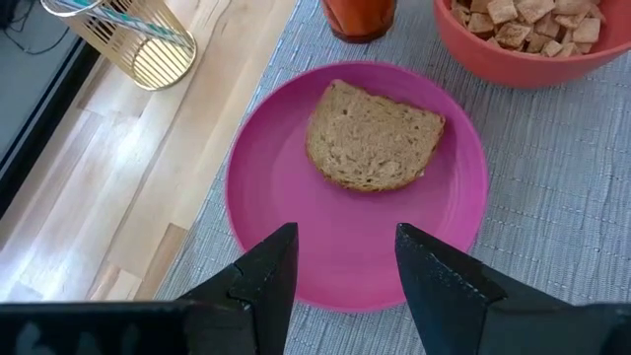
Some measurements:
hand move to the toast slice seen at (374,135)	1.3 inches right, then 0.2 inches up, then 5.8 inches forward.
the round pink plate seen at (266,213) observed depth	10.1 inches.
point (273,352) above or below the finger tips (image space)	Below.
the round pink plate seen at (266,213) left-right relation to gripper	Left.
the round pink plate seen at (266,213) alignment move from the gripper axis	2.0 inches left, then 2.2 inches down.
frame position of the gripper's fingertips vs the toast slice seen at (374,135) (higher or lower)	Lower.
